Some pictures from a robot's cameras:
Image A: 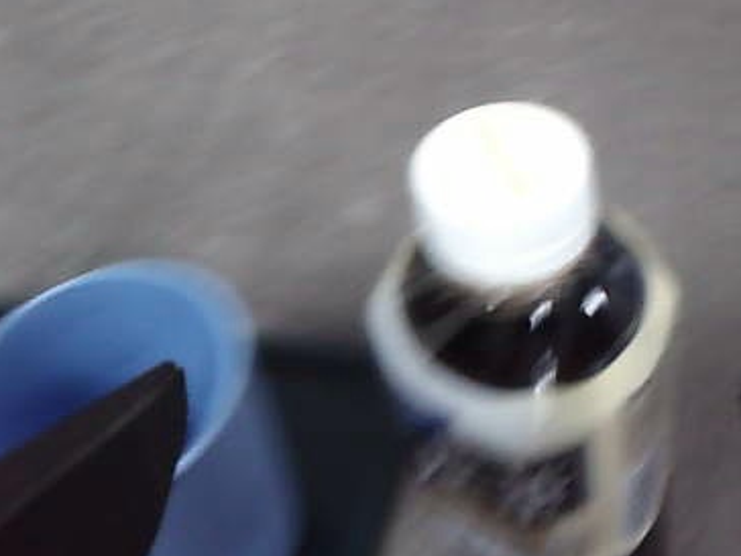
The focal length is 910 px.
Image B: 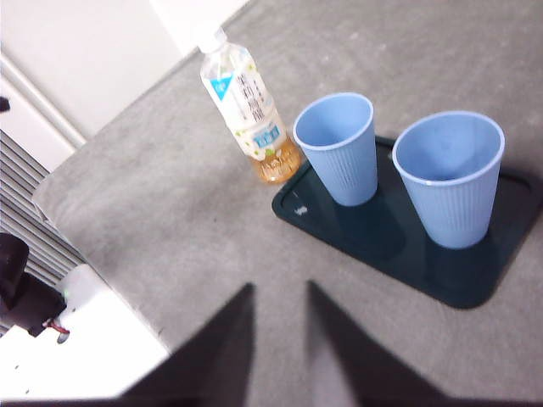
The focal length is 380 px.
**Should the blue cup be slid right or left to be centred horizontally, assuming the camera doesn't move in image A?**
right

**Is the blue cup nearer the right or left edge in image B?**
right

